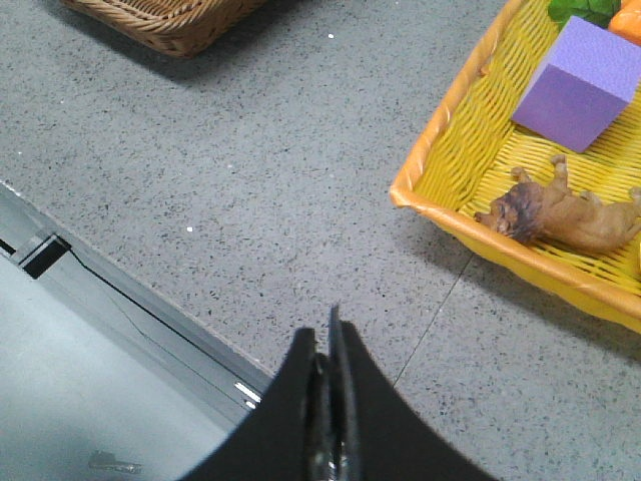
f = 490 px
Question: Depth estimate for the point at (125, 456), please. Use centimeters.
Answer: 104.5 cm

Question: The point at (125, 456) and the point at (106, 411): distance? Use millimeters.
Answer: 109 mm

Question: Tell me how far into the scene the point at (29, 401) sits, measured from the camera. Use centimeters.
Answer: 110.9 cm

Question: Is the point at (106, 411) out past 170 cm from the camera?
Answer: No

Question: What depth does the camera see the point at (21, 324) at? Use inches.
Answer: 47.6 in

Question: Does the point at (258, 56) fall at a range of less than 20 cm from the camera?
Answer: No

